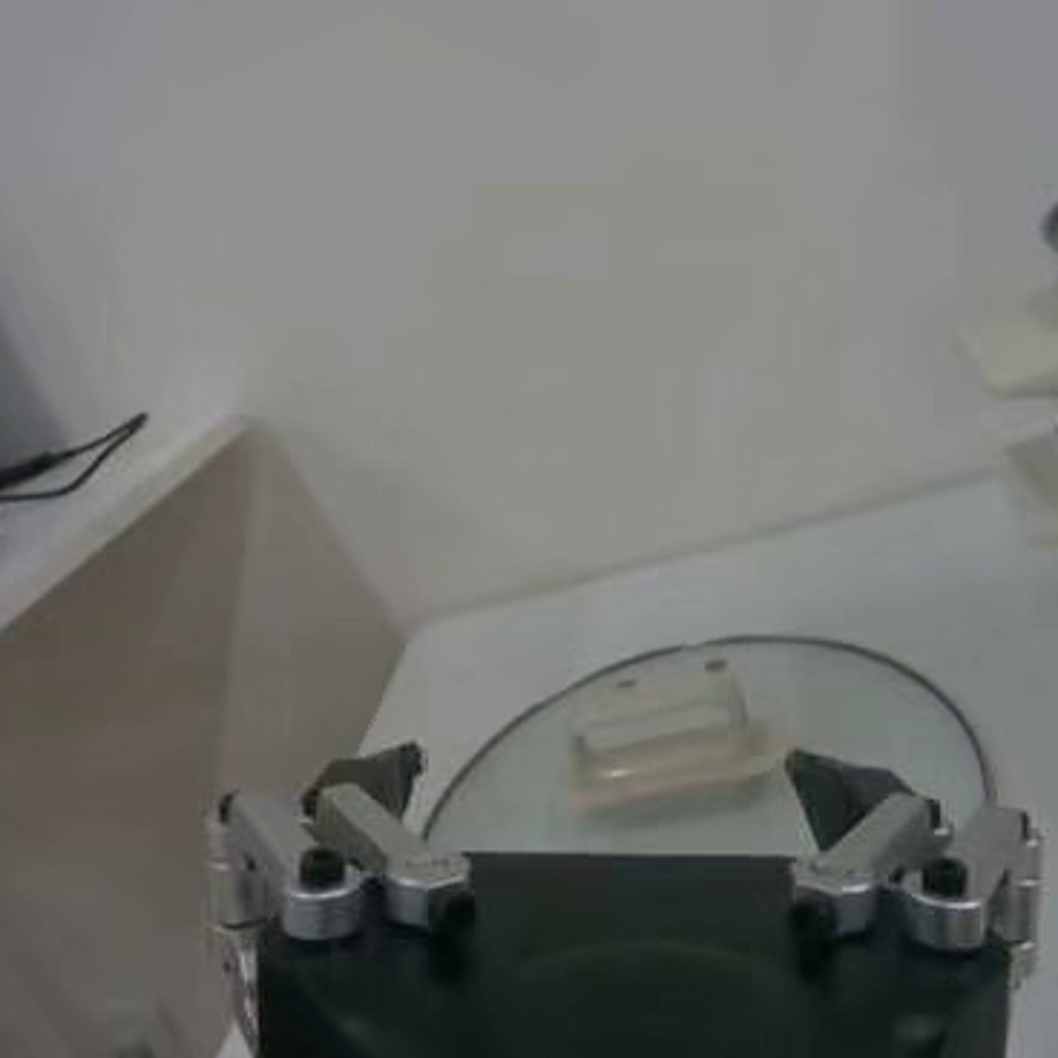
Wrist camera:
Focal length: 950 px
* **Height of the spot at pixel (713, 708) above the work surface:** 5.2 centimetres
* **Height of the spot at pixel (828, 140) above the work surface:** 24.4 centimetres
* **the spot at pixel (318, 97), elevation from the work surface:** 36.8 centimetres
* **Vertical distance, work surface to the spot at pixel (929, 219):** 17.9 centimetres
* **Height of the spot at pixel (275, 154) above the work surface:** 34.6 centimetres
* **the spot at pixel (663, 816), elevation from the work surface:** 0.0 centimetres
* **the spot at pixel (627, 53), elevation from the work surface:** 32.9 centimetres
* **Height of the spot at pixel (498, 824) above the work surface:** 0.0 centimetres
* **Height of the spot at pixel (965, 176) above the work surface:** 19.8 centimetres
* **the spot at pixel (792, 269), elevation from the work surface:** 17.4 centimetres
